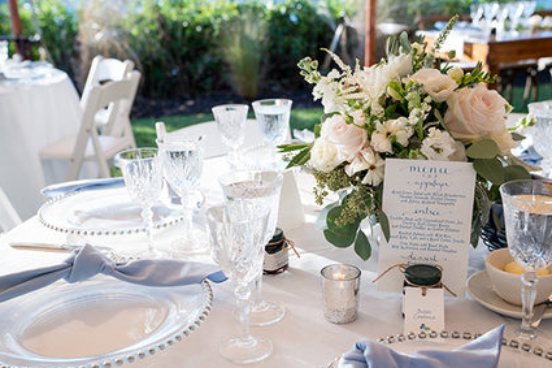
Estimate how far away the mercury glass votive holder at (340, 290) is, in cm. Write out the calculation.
Opposite edges: (340, 263), (340, 324)
Real span ≈ 9.6 cm
Span in pixels = 324 - 263 = 61 px
Focal length ≈ 570 px
Depth = focal length × real span / span in pixels = 570 × 9.6 / 61 = 89.7 cm
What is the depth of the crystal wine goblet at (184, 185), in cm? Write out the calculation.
Opposite edges: (179, 136), (186, 255)
Real span ≈ 23.5 cm
Span in pixels = √((186 - 179)² + (255 - 136)²) = 119 px
Depth = focal length × real span / span in pixels = 570 × 23.5 / 119 = 112.6 cm
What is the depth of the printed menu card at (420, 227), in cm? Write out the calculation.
Opposite edges: (448, 161), (449, 295)
Real span ≈ 22.4 cm
Span in pixels = √((449 - 448)² + (295 - 161)²) = 134 px
Depth = focal length × real span / span in pixels = 570 × 22.4 / 134 = 95.3 cm
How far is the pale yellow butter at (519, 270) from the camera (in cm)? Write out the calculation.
Opposite edges: (505, 265), (547, 274)
Real span ≈ 7.0 cm
Span in pixels = √((547 - 505)² + (274 - 265)²) = 43 px
Depth = focal length × real span / span in pixels = 570 × 7.0 / 43 = 92.8 cm
